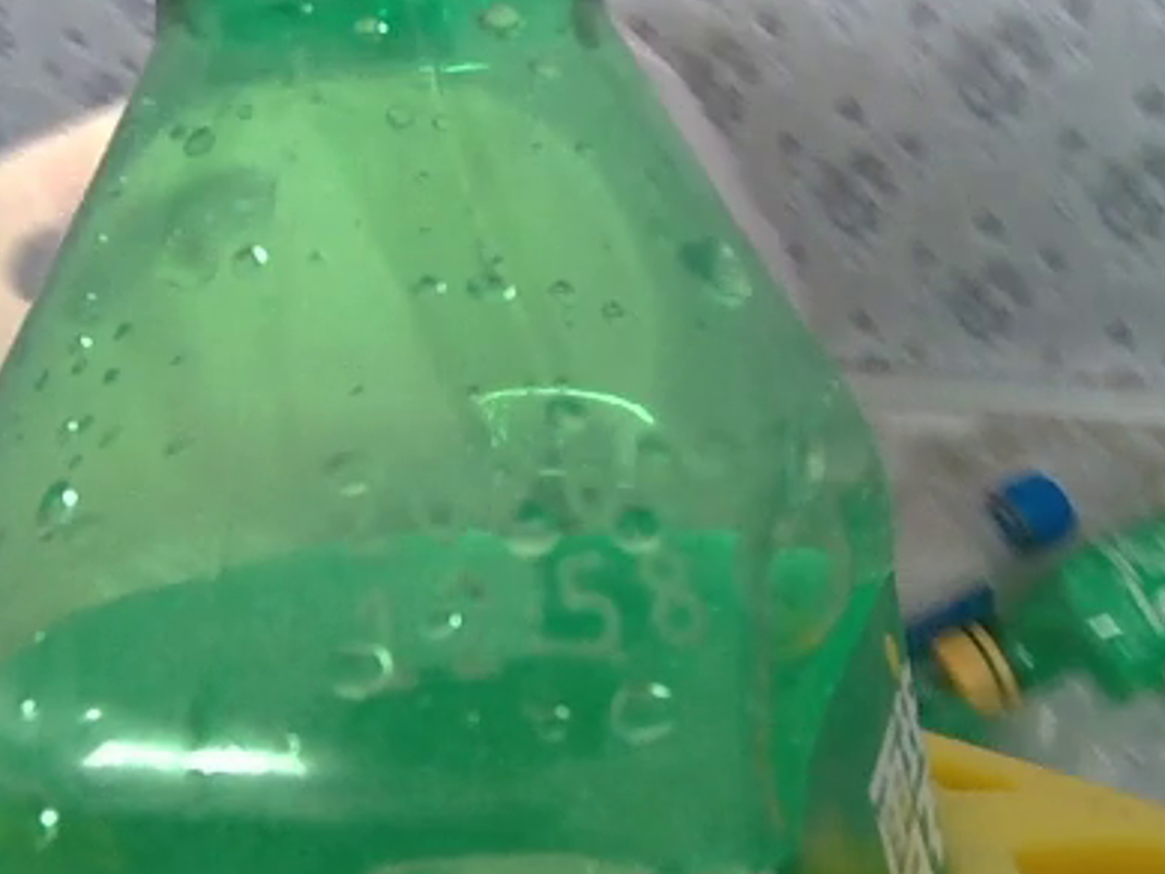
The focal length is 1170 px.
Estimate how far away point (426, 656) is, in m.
0.049
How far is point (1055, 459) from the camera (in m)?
0.528
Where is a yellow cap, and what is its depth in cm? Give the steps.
Location: (971, 659)
Edges: (955, 629), (998, 714)
Size in the image = √((998 − 955)² + (714 − 629)²) = 95 px
Real size ≈ 3.3 cm
Distance = focal length × real size ÷ size in the image = 1170 × 3.3 ÷ 95 = 40.6 cm
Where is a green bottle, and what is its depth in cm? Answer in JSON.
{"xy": [387, 659], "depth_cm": 4.9}
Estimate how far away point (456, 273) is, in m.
0.060
